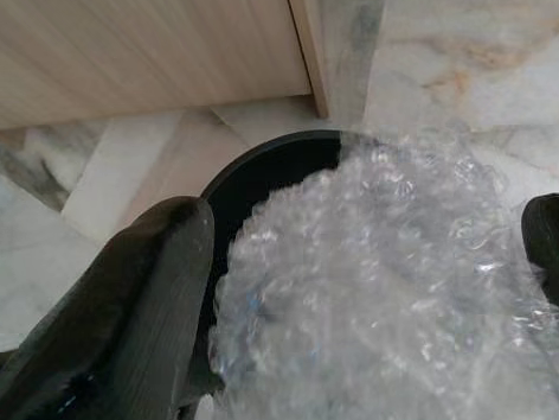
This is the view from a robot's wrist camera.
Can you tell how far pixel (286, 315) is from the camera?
The depth is 9.3 cm.

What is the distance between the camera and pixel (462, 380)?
The depth is 7.8 cm.

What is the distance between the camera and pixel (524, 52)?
73.9 cm.

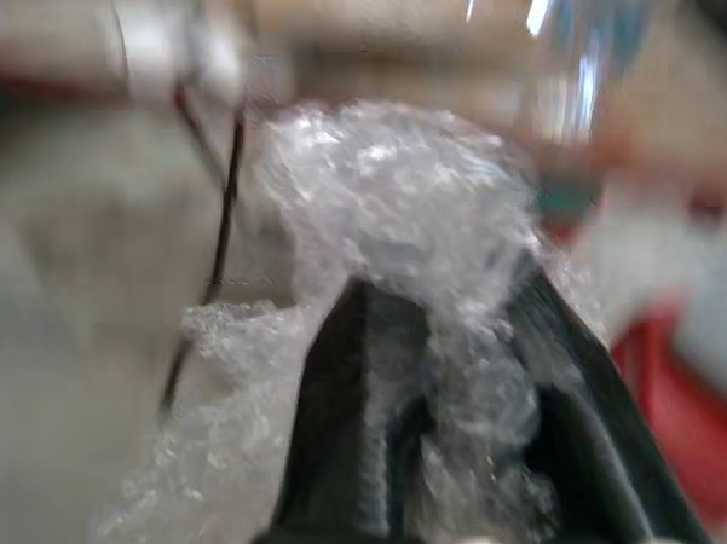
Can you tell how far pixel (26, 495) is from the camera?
The depth is 78.9 cm.

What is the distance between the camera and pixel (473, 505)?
The depth is 6.3 cm.

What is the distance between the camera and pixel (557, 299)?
6.4 cm.

